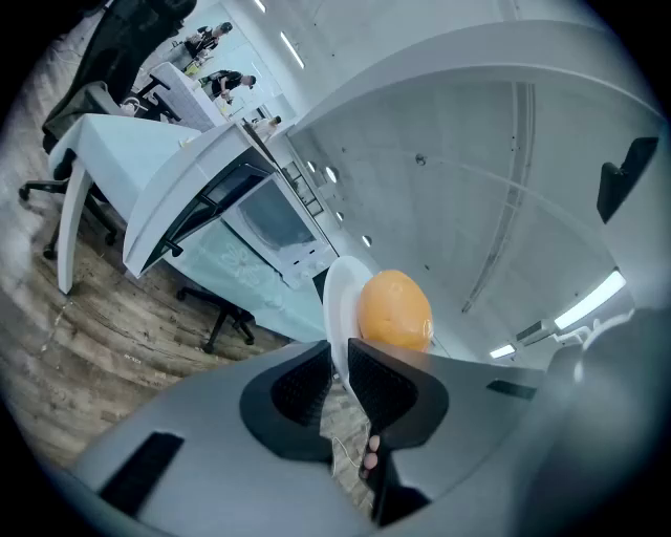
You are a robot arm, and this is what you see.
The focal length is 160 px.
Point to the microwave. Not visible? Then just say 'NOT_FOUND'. 266,220
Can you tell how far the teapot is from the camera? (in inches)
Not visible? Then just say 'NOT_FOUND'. NOT_FOUND
